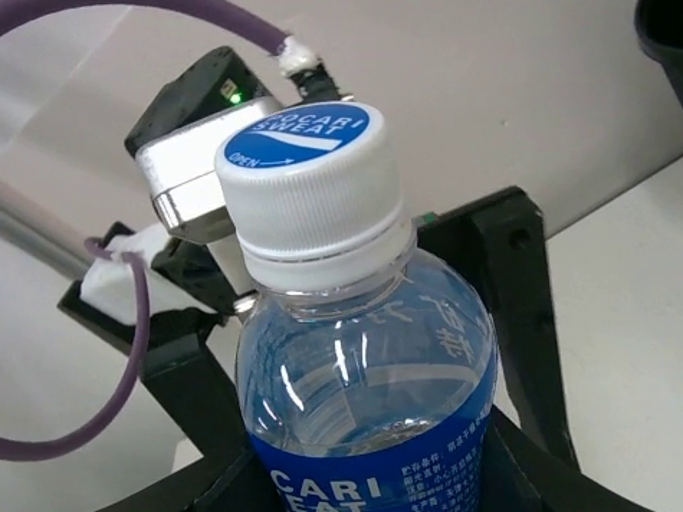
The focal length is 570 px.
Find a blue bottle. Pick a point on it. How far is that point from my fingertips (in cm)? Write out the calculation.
Where the fingertips would meet: at (382, 414), depth ≈ 14.9 cm
Blue bottle: at (365, 357), depth ≈ 10.3 cm
Forward = object depth - fingertip depth = 10.3 - 14.9 = -4.6 cm
Right of the fingertips ≈ -0.1 cm
Down from the fingertips ≈ -1.6 cm
Straight-line distance = sqrt(forward^2 + right^2 + down^2) = sqrt((-4.6)^2 + (-0.1)^2 + (-1.6)^2) = 4.9 cm
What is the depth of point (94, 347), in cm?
94.1
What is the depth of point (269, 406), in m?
0.106
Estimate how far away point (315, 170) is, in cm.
8.7
